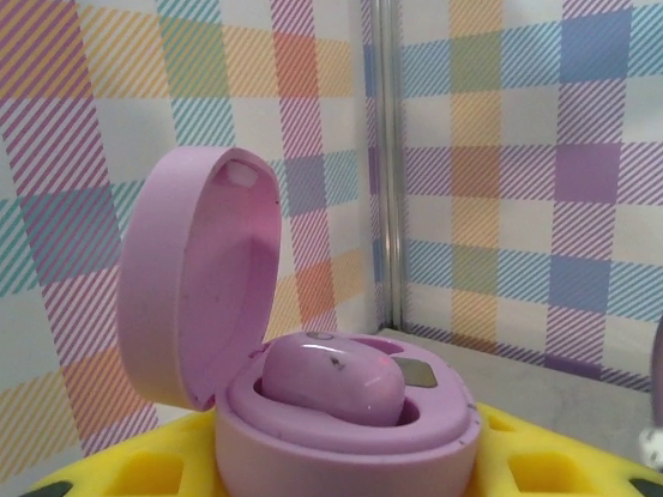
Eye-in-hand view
Operator: which is deeper the spot at (312, 155) or the spot at (202, 339)
[A] the spot at (312, 155)
[B] the spot at (202, 339)
Robot: [A]
Operator: which is deeper the spot at (417, 115) or the case at pixel (339, 456)
[A] the spot at (417, 115)
[B] the case at pixel (339, 456)
Robot: [A]
Operator: which is deeper the spot at (542, 468) or the spot at (511, 252)
[A] the spot at (542, 468)
[B] the spot at (511, 252)
Robot: [B]
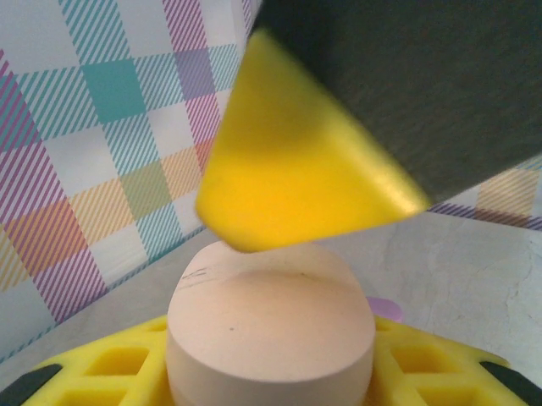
Operator: which is deeper the case at pixel (271, 330) or the spot at (66, 218)
[A] the spot at (66, 218)
[B] the case at pixel (271, 330)
Robot: [A]
Operator: which is deeper the spot at (211, 291) or the spot at (191, 167)
[A] the spot at (191, 167)
[B] the spot at (211, 291)
Robot: [A]
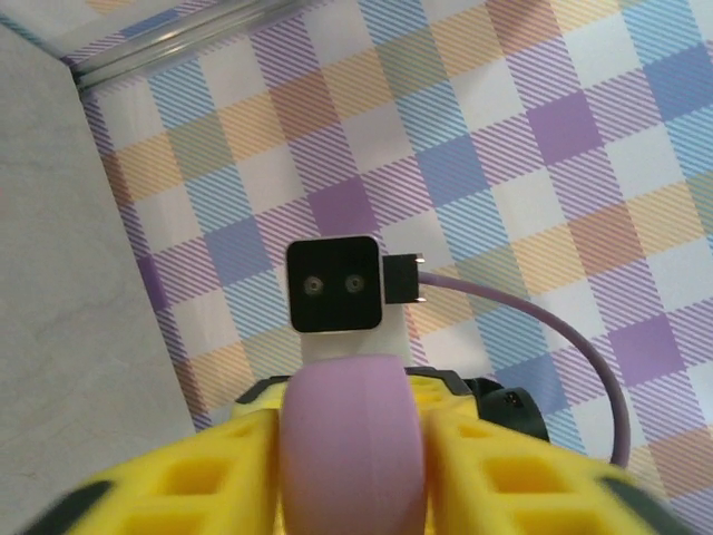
Operator: which is deeper the spot at (82, 305) or the spot at (236, 447)
[A] the spot at (236, 447)
[B] the spot at (82, 305)
Robot: [B]
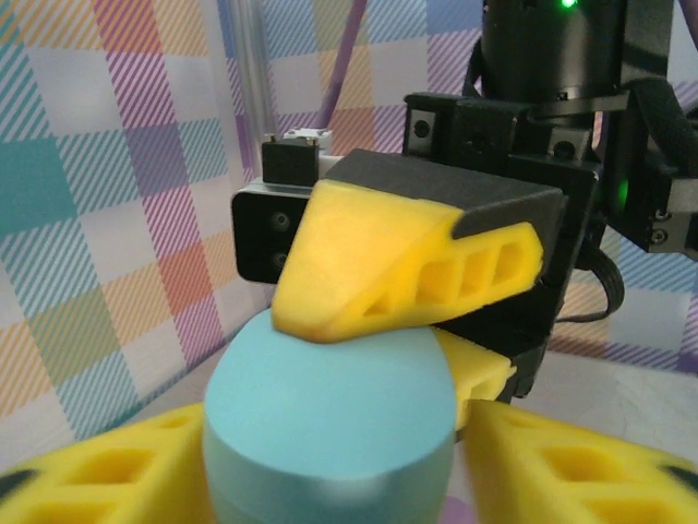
Operator: which is deeper the spot at (543, 166) or the pale blue pebble-shaped plastic case at pixel (327, 394)
[A] the spot at (543, 166)
[B] the pale blue pebble-shaped plastic case at pixel (327, 394)
Robot: [A]
